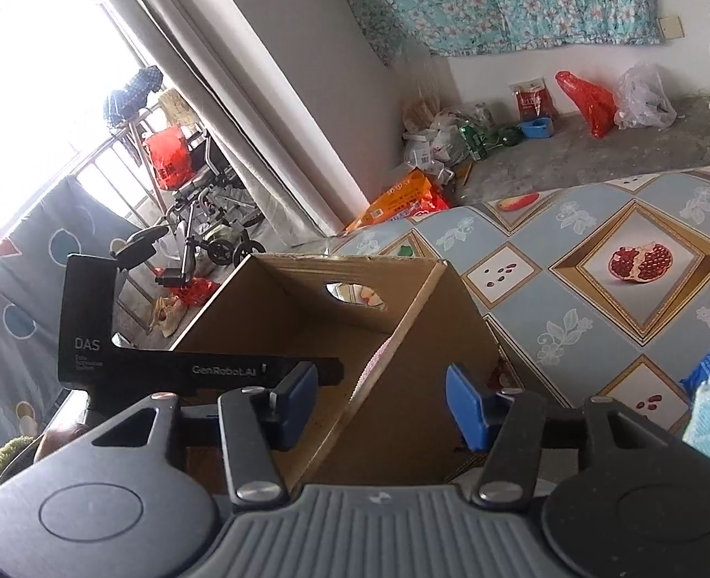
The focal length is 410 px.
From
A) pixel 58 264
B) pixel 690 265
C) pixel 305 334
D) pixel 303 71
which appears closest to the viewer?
pixel 690 265

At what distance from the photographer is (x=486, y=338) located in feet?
1.082

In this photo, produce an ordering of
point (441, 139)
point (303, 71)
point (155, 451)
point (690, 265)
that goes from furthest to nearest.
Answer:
point (441, 139), point (303, 71), point (690, 265), point (155, 451)

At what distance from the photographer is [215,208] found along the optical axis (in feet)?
6.180

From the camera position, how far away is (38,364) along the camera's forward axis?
72.37 inches

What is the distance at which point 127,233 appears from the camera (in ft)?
7.440

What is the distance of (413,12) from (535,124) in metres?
0.711

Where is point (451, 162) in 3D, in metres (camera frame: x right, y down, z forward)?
(0.397, -0.526, 1.627)

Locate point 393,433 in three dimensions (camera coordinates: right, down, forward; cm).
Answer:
(2.5, 9.6, 26.2)

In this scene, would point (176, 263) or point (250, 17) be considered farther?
point (176, 263)

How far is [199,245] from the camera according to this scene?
2.227m

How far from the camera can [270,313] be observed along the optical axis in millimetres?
505

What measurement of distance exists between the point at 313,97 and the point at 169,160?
996 millimetres

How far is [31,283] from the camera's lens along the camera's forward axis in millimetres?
1841

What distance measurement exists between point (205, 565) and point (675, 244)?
0.438 meters

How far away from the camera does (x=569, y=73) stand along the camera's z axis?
3.997ft

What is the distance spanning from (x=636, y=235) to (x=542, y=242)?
0.112 meters

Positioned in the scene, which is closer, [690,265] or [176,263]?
[690,265]

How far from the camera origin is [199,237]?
2154 millimetres

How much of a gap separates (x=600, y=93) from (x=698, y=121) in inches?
15.93

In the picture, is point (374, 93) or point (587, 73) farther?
point (374, 93)

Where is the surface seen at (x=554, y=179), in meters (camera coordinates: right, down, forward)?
(0.683, -0.377, 1.264)

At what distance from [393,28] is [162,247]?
5.646ft
